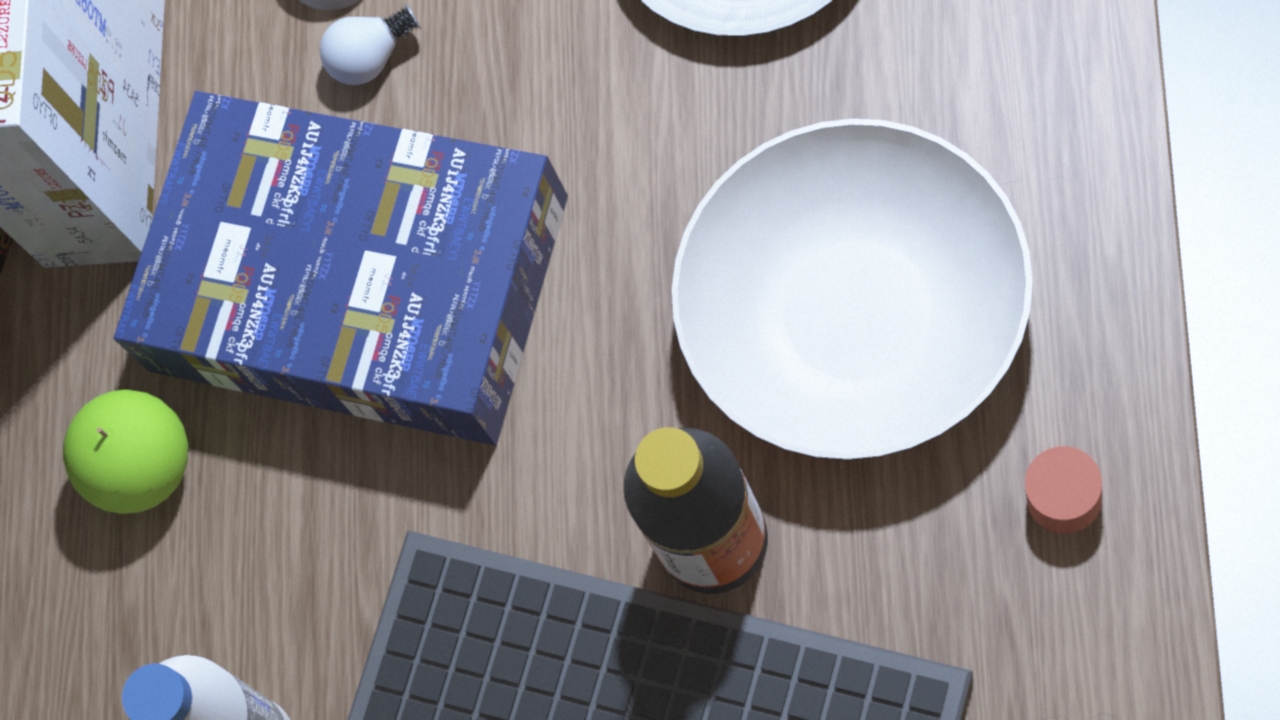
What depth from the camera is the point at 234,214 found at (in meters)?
1.429

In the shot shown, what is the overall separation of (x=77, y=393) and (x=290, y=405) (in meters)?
0.122

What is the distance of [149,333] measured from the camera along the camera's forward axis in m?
1.415

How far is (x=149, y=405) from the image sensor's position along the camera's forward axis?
4.634ft

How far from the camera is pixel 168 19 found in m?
1.540

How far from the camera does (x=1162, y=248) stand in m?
1.398

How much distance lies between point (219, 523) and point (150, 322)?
4.47 inches

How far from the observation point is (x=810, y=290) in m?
1.419

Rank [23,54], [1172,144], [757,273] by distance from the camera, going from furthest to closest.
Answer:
[1172,144] > [757,273] > [23,54]

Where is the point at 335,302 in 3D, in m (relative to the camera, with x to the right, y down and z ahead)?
(-0.158, -0.030, 1.403)

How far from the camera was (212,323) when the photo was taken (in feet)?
4.630

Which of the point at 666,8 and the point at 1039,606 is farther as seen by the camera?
the point at 666,8

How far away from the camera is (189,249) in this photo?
1427 mm

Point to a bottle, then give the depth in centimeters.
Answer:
(695, 509), 126.8 centimeters

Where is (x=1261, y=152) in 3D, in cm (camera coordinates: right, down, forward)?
(46.9, -15.6, 203.9)

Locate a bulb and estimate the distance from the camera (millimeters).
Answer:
[363,45], 1475 millimeters

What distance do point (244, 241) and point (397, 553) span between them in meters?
0.183

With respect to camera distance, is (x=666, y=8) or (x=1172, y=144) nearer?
(x=666, y=8)

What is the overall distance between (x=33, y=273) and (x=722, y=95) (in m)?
0.395
